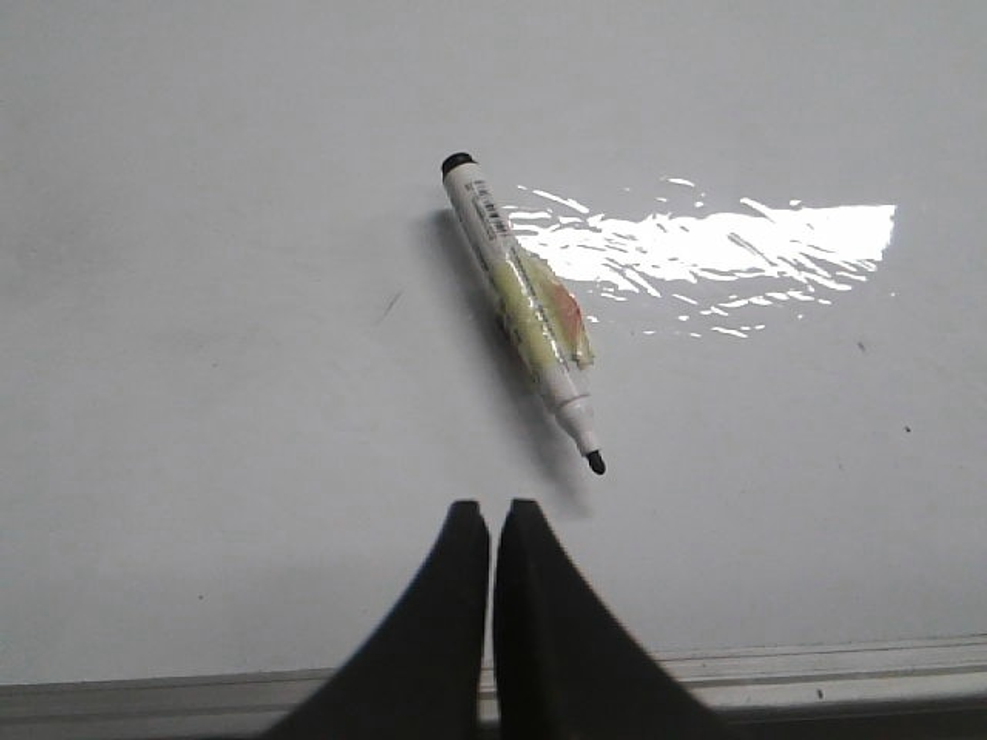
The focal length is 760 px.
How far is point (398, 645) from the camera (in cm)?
7.4
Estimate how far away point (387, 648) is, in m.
0.07
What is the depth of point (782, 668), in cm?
24.3
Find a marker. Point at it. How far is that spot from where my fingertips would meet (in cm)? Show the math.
Where the fingertips would meet: pixel (491, 555), depth ≈ 11.6 cm
Marker: pixel (535, 307), depth ≈ 26.3 cm
Forward = object depth − fingertip depth = 26.3 − 11.6 = 14.7 cm
Right of the fingertips ≈ 1.5 cm
Down from the fingertips ≈ -4.4 cm
Total distance = √(forward² + right² + down²) = √(14.7² + 1.5² + (-4.4)²) = 15.4 cm
